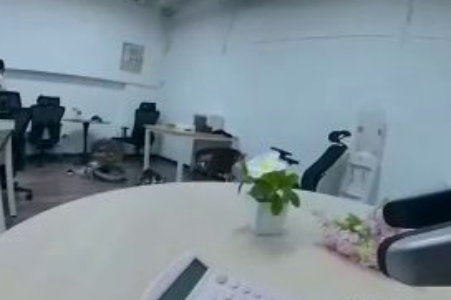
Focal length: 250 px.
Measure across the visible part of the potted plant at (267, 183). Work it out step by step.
Physical size ≈ 15.0 cm
Edge pixels: (260, 156), (282, 231)
Size in the image = √((282 - 260)² + (231 - 156)²) = 78 px
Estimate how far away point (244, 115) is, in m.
3.784
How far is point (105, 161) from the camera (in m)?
3.691
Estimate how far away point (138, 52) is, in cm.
460.2
